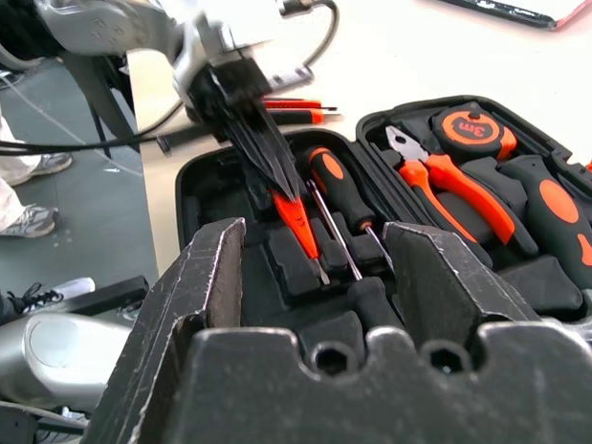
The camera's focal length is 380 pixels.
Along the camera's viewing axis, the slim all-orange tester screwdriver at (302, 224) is 25 cm out.
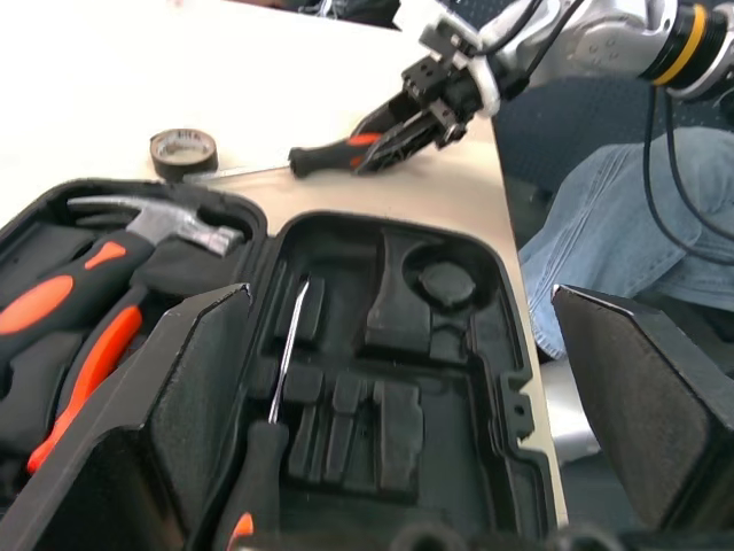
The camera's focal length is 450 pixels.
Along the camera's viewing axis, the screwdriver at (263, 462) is 19 cm out.
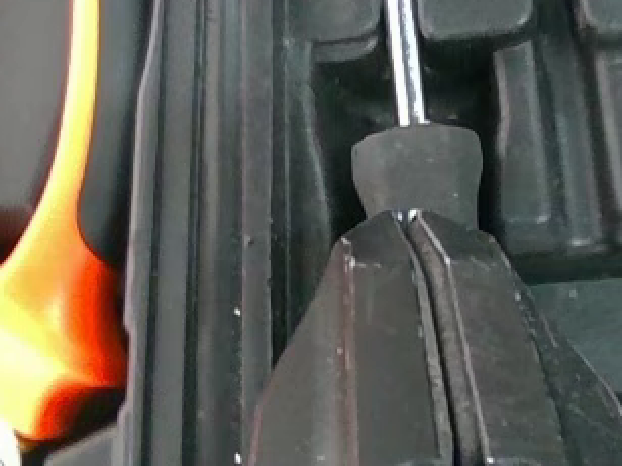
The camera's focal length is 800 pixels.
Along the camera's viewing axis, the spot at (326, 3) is 12 cm out.
